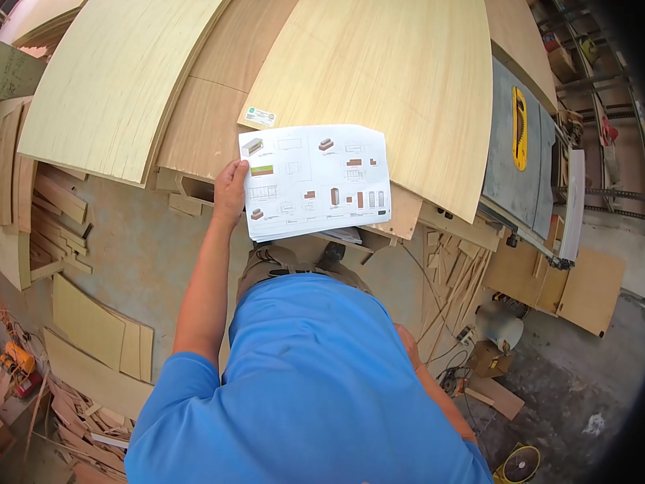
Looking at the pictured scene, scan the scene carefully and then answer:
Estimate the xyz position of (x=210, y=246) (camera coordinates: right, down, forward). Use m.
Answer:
(-0.197, 0.008, 0.408)

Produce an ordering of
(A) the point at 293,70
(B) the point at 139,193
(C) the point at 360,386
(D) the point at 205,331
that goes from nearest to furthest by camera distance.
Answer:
1. (C) the point at 360,386
2. (D) the point at 205,331
3. (A) the point at 293,70
4. (B) the point at 139,193

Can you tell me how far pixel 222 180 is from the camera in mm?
426

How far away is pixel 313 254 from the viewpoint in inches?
55.03

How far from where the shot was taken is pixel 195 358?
0.286 meters

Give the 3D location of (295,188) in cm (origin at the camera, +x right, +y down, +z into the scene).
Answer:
(-5.3, -10.6, 48.2)

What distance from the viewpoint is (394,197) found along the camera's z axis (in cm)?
53.9

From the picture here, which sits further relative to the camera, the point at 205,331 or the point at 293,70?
the point at 293,70

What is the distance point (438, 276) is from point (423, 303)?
0.713ft

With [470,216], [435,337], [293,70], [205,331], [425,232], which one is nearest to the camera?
[205,331]

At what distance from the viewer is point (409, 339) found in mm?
477

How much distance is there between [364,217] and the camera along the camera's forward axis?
0.529 meters

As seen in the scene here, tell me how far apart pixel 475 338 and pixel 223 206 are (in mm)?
2255

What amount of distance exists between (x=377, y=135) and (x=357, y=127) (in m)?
0.046

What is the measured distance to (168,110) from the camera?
38.5 cm

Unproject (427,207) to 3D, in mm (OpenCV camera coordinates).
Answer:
(407, -128, 887)

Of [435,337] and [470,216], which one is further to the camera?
[435,337]

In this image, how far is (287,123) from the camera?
0.456 metres

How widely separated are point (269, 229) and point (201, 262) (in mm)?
150

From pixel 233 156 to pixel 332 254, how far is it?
37.84 inches

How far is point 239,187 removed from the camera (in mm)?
426

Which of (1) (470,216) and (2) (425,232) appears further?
(2) (425,232)

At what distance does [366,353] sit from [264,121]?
44.7 centimetres
